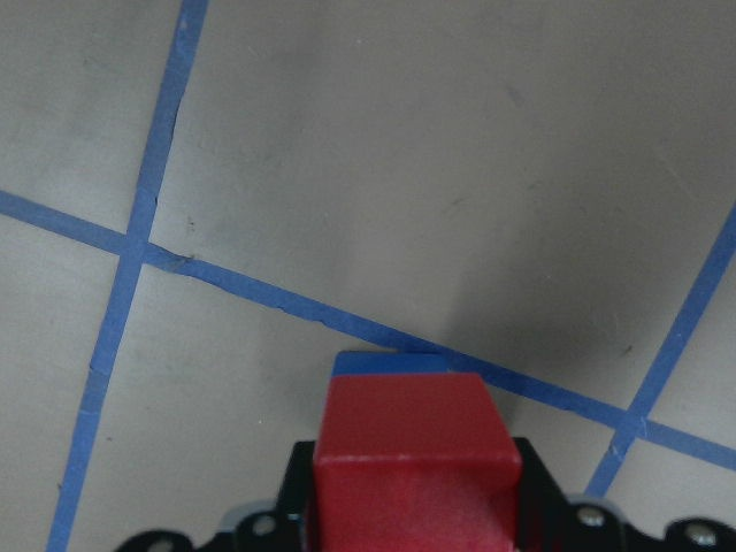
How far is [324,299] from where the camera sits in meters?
0.23

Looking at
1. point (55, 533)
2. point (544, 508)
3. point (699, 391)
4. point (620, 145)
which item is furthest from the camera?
point (55, 533)

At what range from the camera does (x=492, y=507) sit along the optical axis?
0.424ft

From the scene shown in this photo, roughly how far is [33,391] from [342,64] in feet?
0.68

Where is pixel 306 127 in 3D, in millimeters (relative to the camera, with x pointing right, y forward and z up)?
(-28, 218, 60)

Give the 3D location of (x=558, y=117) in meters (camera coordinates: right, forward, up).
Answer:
(0.074, 0.215, 0.062)

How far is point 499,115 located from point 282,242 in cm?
10.5

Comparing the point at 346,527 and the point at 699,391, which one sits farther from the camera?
the point at 699,391

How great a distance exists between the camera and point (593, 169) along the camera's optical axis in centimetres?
21.9

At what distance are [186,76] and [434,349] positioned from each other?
15.5 cm

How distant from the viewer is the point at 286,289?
0.23 m

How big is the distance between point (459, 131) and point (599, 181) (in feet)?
0.20

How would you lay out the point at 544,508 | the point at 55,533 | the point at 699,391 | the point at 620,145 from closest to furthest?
the point at 544,508 < the point at 620,145 < the point at 699,391 < the point at 55,533

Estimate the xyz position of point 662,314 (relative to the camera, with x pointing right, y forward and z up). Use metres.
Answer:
(0.126, 0.232, -0.018)

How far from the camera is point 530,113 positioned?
8.45 inches

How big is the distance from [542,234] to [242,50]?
14.4 cm

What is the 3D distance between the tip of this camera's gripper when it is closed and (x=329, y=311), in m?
0.09

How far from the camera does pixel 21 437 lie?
10.05 inches

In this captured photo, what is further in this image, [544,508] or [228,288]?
[228,288]

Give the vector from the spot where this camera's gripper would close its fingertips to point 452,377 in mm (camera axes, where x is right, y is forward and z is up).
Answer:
(14, 10, 26)

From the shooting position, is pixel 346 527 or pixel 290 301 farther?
pixel 290 301

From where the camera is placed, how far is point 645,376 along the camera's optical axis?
239 mm

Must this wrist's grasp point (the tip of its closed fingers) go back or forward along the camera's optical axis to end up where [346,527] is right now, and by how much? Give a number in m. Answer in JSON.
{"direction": "back", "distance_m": 0.030}

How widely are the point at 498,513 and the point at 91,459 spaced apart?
0.21 meters

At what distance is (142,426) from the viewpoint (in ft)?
0.83

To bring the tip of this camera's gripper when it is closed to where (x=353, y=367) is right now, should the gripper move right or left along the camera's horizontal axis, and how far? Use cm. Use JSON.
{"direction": "left", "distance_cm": 2.0}

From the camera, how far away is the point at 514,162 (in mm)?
219
